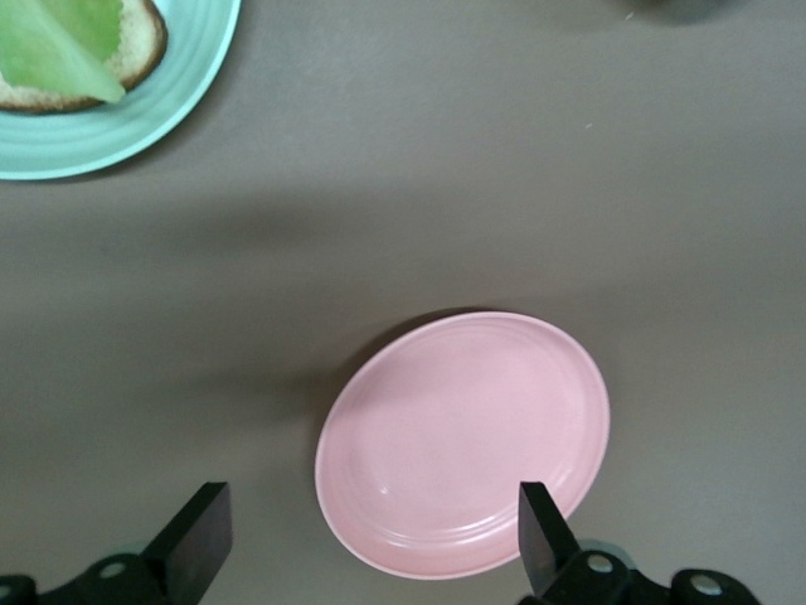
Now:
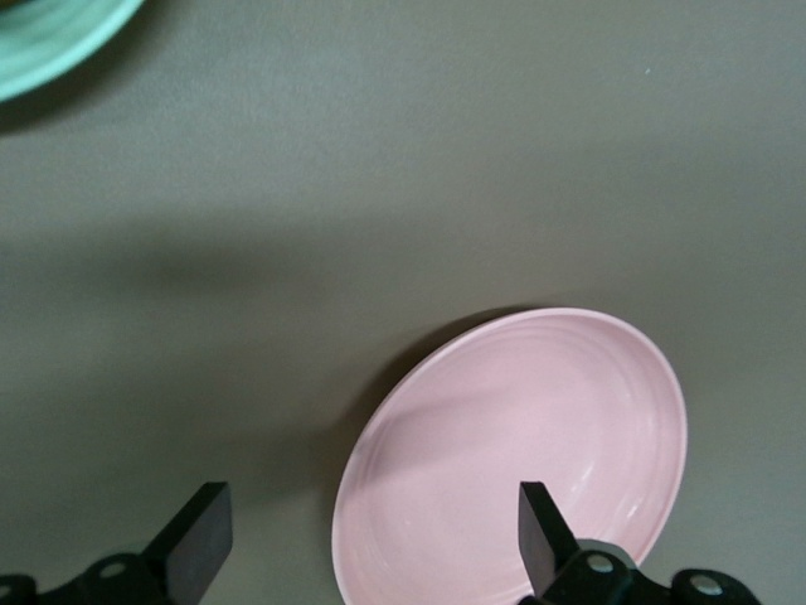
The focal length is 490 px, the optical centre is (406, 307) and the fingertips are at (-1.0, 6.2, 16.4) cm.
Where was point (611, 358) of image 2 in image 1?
[555, 360]
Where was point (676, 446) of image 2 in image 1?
[600, 434]
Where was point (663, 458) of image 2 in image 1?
[589, 443]
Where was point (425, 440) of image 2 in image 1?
[396, 398]
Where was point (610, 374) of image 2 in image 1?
[552, 372]
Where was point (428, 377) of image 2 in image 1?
[406, 350]
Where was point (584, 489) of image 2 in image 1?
[526, 457]
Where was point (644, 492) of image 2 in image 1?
[572, 466]
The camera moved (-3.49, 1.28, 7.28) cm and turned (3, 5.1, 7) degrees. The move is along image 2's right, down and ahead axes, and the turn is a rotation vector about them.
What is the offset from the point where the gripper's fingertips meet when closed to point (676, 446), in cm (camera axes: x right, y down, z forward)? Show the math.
In image 1: (600, 434)
Lens distortion: small
With the camera's turn undone = (600, 434) rotated by (-3, -5.1, -7) degrees = (569, 436)
Parallax in x = 569 - 676 = -107 px
Pixels from centre = 569 - 406 = 163 px
Depth = (focal length * move right - pixels from centre * move ahead) / parallax = (490 * (-3.49) - 163 * 7.28) / (-107) = (-1710.1 - 1186.64) / (-107) = -2896.74 / (-107) = 27.1 cm
Right of the camera: about 15.1 cm
Down from the camera: about 7.8 cm
From the fingertips = (right, down, depth) - fingertips = (15.1, 7.8, 27.1) - (-1.0, 6.2, 16.4) = (16.1, 1.6, 10.7) cm
Between the fingers? no
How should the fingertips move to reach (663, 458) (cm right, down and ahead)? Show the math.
In image 1: (589, 443)
Lens distortion: small
With the camera's turn undone = (589, 443) rotated by (-3, -5.1, -7) degrees = (559, 446)
Parallax in x = 559 - 663 = -104 px
Pixels from centre = 559 - 406 = 153 px
Depth = (focal length * move right - pixels from centre * move ahead) / parallax = (490 * (-3.49) - 153 * 7.28) / (-104) = (-1710.1 - 1113.84) / (-104) = -2823.94 / (-104) = 27.2 cm
Right of the camera = (x - centre x) * depth / focal length = (663 - 406) * 27.2 / 490 = 14.3 cm
Down from the camera = (y - centre y) * depth / focal length = (458 - 307) * 27.2 / 490 = 8.4 cm
From the fingertips = (right, down, depth) - fingertips = (14.3, 8.4, 27.2) - (-1.0, 6.2, 16.4) = (15.3, 2.2, 10.8) cm
Between the fingers? no
